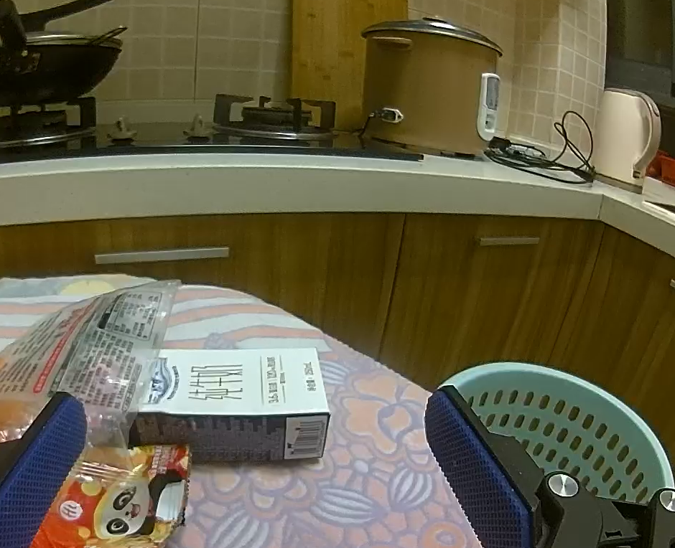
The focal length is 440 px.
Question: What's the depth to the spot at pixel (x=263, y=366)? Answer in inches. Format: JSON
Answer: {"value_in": 9.5}

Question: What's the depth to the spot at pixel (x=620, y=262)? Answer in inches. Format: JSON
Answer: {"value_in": 27.5}

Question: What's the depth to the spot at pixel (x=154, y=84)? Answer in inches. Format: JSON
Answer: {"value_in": 33.5}

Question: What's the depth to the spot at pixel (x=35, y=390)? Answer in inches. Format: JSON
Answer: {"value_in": 6.5}

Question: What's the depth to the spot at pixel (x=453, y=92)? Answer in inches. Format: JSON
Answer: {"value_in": 27.5}

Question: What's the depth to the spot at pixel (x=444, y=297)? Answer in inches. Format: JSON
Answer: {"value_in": 25.4}

